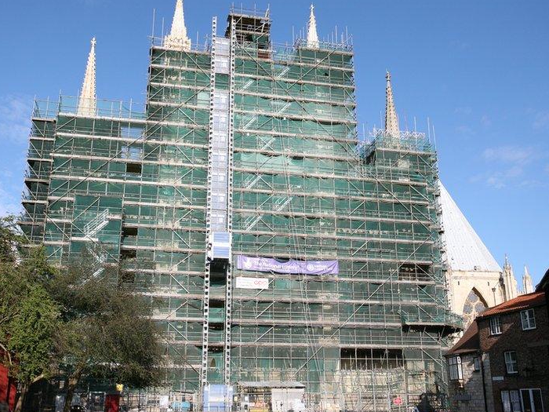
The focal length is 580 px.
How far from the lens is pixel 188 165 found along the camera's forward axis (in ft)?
155

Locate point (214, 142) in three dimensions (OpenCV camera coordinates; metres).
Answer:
(-5.01, -5.30, 48.67)

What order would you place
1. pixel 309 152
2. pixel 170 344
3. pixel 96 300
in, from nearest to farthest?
pixel 96 300
pixel 170 344
pixel 309 152

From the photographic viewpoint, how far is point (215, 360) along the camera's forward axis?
4338 centimetres

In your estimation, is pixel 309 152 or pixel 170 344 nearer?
pixel 170 344

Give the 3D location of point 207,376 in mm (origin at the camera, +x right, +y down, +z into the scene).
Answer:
(-4895, 12422, 42260)

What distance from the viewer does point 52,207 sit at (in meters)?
44.0

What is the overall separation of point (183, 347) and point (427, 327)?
768 inches

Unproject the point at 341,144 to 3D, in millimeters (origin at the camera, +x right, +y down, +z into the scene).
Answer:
(5786, -5280, 50548)

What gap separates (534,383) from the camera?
2975 centimetres

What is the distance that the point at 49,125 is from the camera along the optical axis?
50768 mm

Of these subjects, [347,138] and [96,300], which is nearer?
[96,300]

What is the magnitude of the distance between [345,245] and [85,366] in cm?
2416

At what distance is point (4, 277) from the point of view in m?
25.8

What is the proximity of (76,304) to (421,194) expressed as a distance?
102 feet

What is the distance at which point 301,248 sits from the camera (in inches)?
1827

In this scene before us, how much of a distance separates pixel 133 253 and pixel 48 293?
53.9ft

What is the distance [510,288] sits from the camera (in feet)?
234

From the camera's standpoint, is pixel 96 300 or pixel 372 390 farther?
pixel 372 390

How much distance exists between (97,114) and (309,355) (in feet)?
85.1

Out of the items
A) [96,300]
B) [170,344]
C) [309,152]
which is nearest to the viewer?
[96,300]

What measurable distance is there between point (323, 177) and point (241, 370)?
669 inches

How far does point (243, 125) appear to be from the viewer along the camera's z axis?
162 feet
